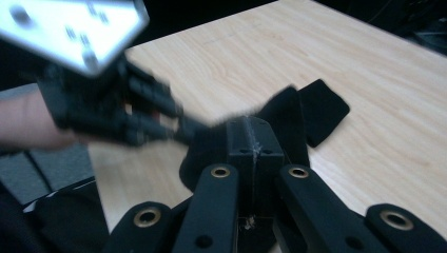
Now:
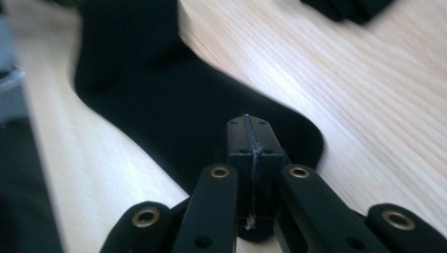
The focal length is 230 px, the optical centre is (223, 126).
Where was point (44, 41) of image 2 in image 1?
[113, 144]
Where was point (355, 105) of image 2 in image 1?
hidden
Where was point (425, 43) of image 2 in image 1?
[348, 162]
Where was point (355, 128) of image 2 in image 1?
hidden
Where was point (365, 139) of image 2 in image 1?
hidden
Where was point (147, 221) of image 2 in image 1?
on the gripper
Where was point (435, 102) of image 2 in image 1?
[353, 200]
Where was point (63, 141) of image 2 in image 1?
hidden
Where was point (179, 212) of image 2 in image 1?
on the gripper
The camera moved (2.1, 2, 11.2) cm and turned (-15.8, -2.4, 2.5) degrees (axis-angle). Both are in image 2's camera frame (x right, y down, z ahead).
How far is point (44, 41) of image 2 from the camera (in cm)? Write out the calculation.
Match in image 1: (113, 144)
Lens distortion: small
With the camera's turn undone = (113, 144) rotated by (15.8, 2.4, -2.5) degrees = (123, 85)
Disparity in x = 123 − 44 = 79 px
Pixels from centre = 123 − 223 = -100 px
Depth = (focal length × move right − pixels from centre × move ahead) ÷ disparity = (230 × 2.1 − (-100) × 11.2) ÷ 79 = (483 − (-1120)) ÷ 79 = 1603 ÷ 79 = 20.3 cm
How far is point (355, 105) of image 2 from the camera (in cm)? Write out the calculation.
Match in image 1: hidden, so can't triangulate
Depth ≈ 14.9 cm
